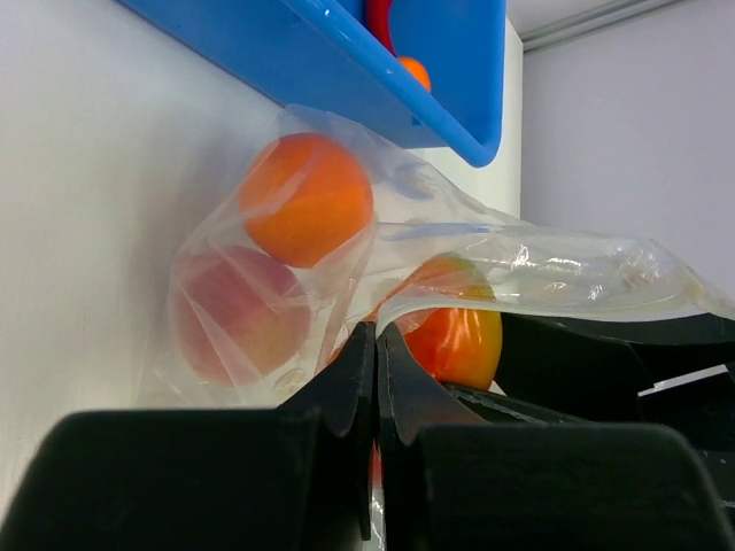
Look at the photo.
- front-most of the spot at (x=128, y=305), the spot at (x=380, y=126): The spot at (x=128, y=305)
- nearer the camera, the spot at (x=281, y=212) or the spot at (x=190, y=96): The spot at (x=281, y=212)
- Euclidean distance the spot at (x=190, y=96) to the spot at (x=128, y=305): 137 mm
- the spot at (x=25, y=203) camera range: 213 mm
